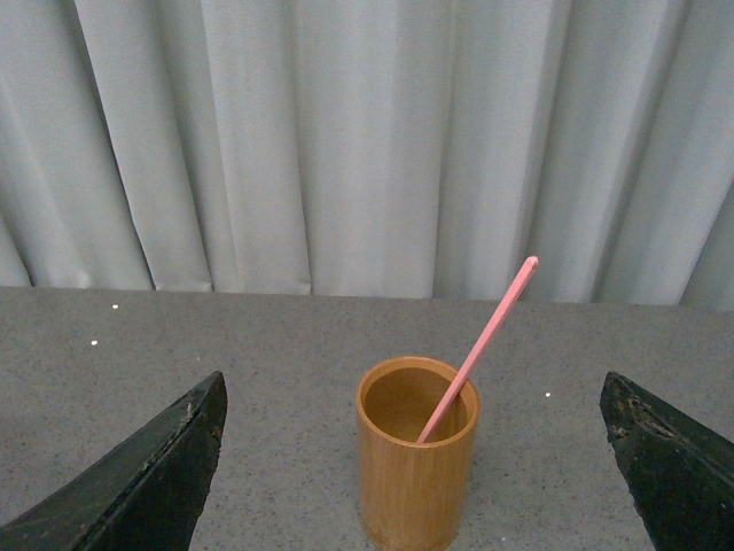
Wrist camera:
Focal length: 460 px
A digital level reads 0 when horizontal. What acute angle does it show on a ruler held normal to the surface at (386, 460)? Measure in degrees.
2

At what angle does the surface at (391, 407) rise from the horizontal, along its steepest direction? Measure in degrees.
85

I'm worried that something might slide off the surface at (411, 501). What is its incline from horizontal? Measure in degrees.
88

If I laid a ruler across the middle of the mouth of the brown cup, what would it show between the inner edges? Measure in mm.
72

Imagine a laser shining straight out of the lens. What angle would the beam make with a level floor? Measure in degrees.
31

